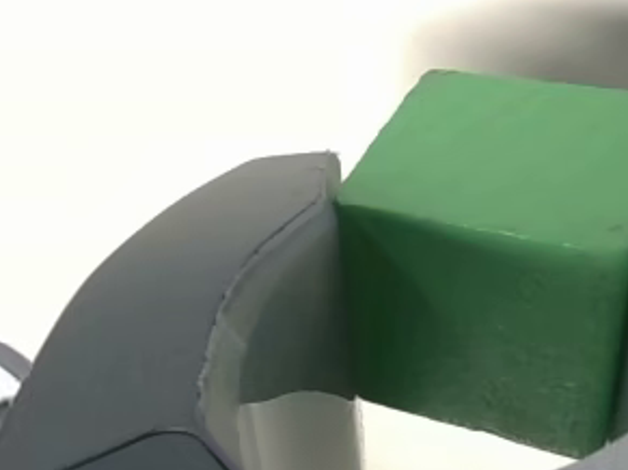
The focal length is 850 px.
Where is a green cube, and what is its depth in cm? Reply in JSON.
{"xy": [495, 208], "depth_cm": 10.5}
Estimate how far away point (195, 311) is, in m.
0.090
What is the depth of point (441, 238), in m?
0.105
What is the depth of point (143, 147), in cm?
27.3
